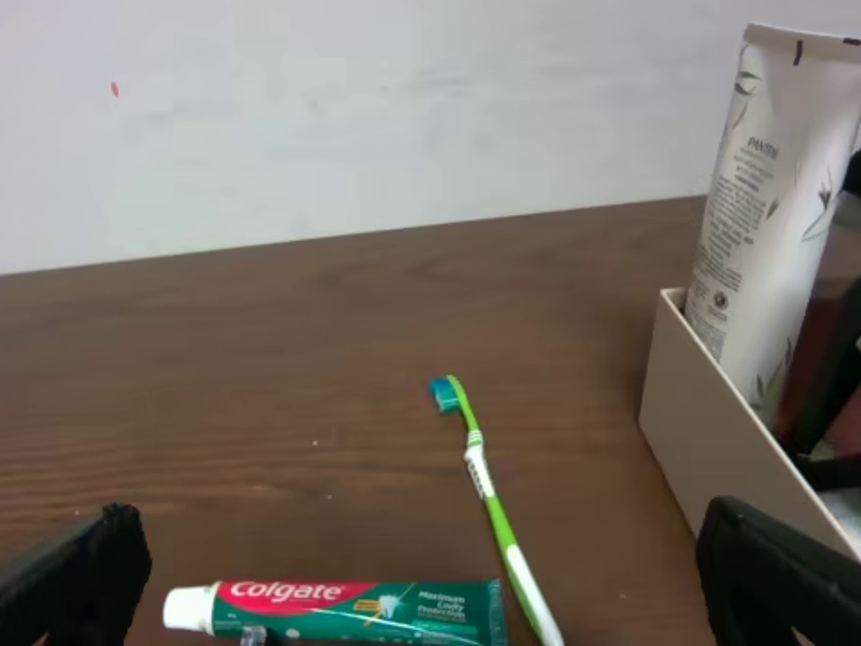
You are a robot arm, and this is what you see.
[request] Looking through the wrist camera, do I go up or down to face the white tube at (804,78) head-on?
[reply] up
[request] Tell me how to nudge the arm so it's aiming right at the toothpaste at (413,611). I need it in mm. Use signs: + is right and down.
[reply] (3, 143)
[request] How much farther forward along the gripper's pointing direction is the green toothbrush at (449,393) than the fingertips? I need it in mm.
[reply] 247
[request] right of the claw: the white tube at (804,78)? Yes or no?
[reply] Yes
[request] Tell me if the green toothbrush at (449,393) is further right than the fingers. Yes or no?
[reply] Yes
